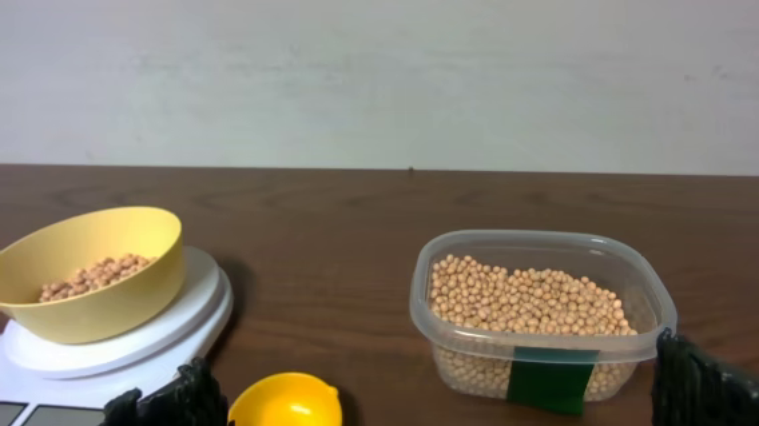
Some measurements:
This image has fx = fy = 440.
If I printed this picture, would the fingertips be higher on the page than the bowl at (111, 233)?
no
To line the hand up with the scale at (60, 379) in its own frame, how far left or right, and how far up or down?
left 23.6 centimetres; down 12.8 centimetres
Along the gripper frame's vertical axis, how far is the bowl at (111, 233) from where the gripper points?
down 6.7 centimetres
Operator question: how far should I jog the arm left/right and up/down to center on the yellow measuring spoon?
left 8.2 centimetres; down 12.9 centimetres
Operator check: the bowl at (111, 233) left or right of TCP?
left
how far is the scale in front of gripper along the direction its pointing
14.1 centimetres
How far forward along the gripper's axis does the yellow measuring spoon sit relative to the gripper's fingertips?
11.8 centimetres
